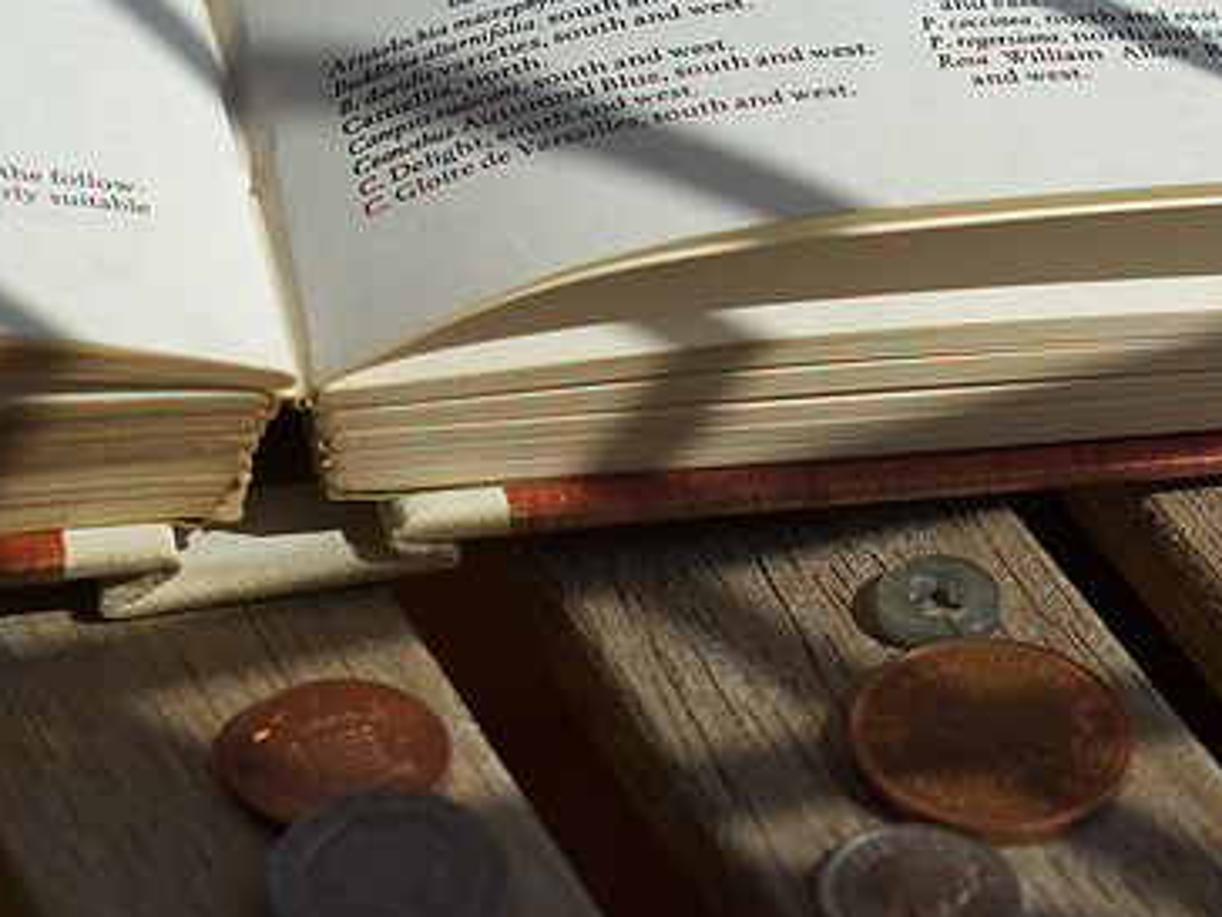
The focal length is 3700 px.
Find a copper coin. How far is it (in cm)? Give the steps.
Pixel: (992, 737)
Opposite edges: (847, 720), (1129, 754)
Size in pixels = √((1129 − 847)² + (754 − 720)²) = 284 px
Actual size ≈ 2.6 cm
Distance from the camera = focal length × actual size ÷ size in pixels = 3700 × 2.6 ÷ 284 = 33.9 cm
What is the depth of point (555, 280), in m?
0.337
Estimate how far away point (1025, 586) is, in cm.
35.8
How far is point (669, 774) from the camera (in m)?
0.337
